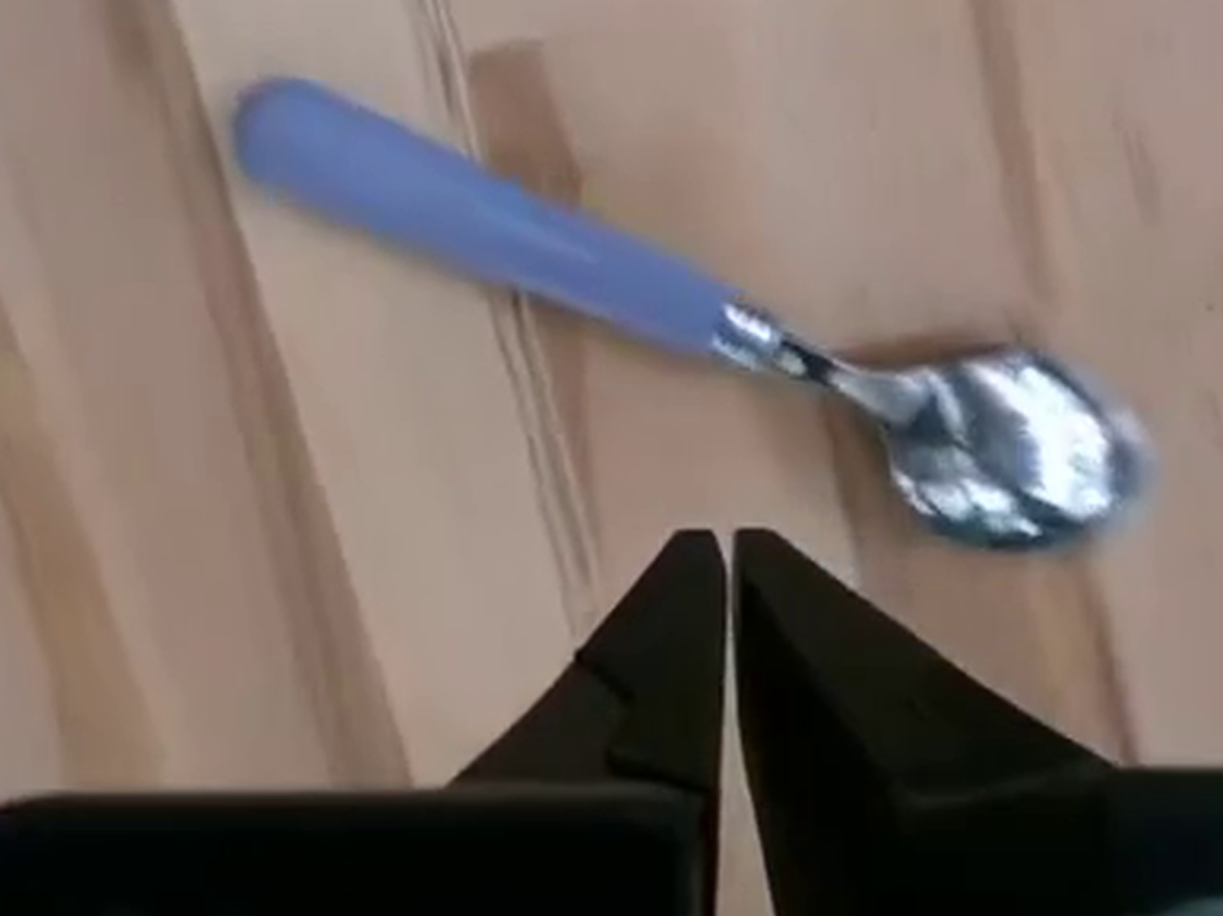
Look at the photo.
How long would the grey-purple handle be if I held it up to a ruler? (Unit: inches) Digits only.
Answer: 3.3
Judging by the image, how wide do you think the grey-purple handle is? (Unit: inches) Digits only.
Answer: 0.6
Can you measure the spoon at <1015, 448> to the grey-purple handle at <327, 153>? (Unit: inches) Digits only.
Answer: 4.9
